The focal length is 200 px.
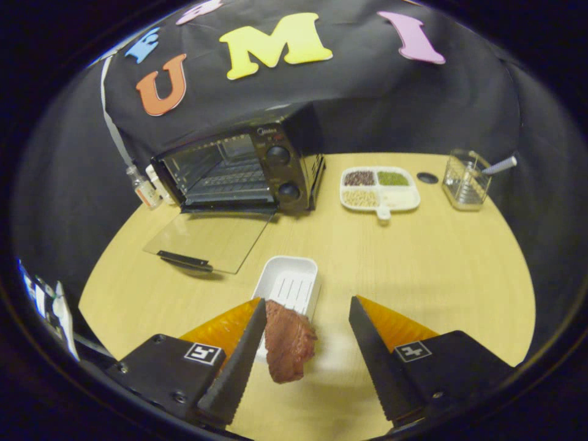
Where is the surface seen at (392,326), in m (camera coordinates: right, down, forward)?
(0.056, 0.071, 0.088)

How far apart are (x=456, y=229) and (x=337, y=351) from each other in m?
0.28

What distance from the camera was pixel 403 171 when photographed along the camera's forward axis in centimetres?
38.3

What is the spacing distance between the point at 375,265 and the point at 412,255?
6.1 centimetres

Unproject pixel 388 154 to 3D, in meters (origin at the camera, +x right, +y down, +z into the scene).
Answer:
(0.258, -0.213, 0.477)

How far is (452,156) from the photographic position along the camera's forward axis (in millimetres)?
268

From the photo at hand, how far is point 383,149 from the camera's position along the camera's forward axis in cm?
55.4

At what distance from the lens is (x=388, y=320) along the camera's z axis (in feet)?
0.31

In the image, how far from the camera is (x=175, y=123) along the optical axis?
1.925 feet

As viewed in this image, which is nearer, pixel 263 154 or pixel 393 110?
pixel 263 154

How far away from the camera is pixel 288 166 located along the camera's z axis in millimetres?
283

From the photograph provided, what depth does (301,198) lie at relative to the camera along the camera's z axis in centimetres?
32.9

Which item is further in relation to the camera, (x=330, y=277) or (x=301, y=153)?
(x=301, y=153)

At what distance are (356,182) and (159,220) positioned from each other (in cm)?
55.6

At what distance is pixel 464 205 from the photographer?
260mm

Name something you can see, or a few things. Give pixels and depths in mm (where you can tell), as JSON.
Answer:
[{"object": "clear holder", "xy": [465, 180]}, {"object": "white divided plate", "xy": [380, 188], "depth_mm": 355}, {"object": "white rectangular tray", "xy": [290, 283], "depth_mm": 248}, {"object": "black toaster oven", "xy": [245, 168], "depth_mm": 494}, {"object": "small bottle", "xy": [143, 188], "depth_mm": 505}]

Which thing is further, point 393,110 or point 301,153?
point 393,110

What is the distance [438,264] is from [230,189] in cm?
43.2
